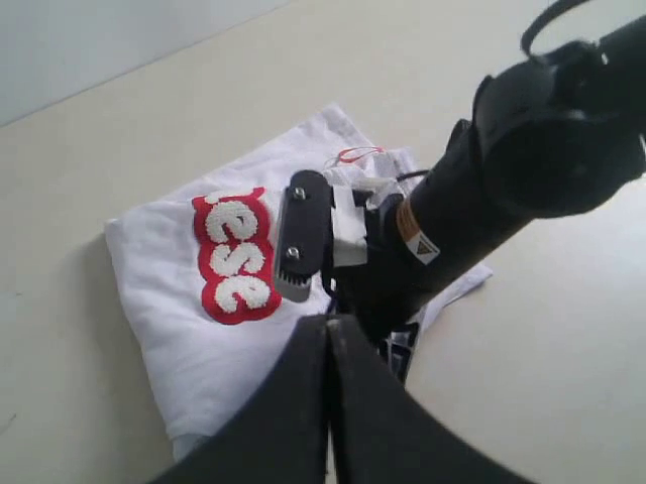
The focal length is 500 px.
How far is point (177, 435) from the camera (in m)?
0.366
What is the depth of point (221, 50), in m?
0.667
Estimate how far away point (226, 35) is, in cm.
68.7
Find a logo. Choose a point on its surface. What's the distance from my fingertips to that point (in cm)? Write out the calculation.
Where the fingertips would meet: at (327, 352), depth: about 12.0 cm
Logo: at (229, 222), depth: about 44.4 cm
Ahead = object depth - fingertip depth = 44.4 - 12.0 = 32.4 cm
Right of the fingertips: about -8.3 cm
Down from the fingertips: about -3.0 cm
Straight-line distance = sqrt(ahead^2 + right^2 + down^2) = sqrt(32.4^2 + (-8.3)^2 + (-3.0)^2) = 33.6 cm
